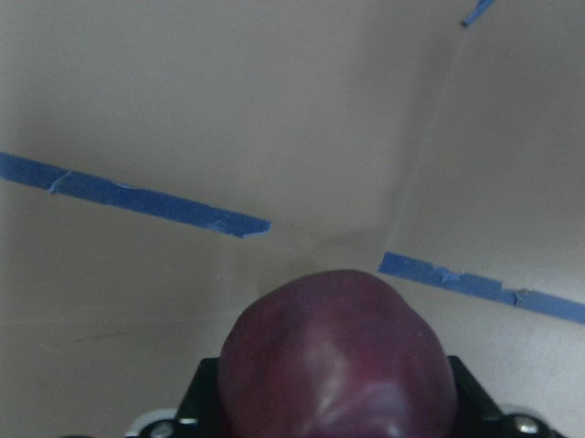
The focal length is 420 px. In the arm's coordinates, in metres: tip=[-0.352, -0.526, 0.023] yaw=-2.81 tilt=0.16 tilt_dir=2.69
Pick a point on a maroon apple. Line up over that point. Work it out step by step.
Maroon apple: pixel (330, 358)
Spot straight below the gripper: (315, 334)
Gap right in the image ≈ -0.004 m
Gap up in the image ≈ 0.025 m, after correcting for the viewing angle (in raw pixels, the point is below the landing spot)
Image right, in the arm's axes = (cos(yaw), sin(yaw)) = (cos(-2.81), sin(-2.81)) = (-0.946, -0.326)
Image up, in the arm's axes = (-sin(yaw), cos(yaw)) = (0.326, -0.946)
Move = gap right × image right + gap up × image up = -0.004 × (-0.946, -0.326) + 0.025 × (0.326, -0.946) = (0.012, -0.022) m
Target = tip + move = (-0.352, -0.526) + (0.012, -0.022) = (-0.340, -0.548) m
Length of the move = √(0.012² + (-0.022)²) = 0.025 m
Lined up already (within 0.02 m)? 0.025 ≥ 0.02, so no
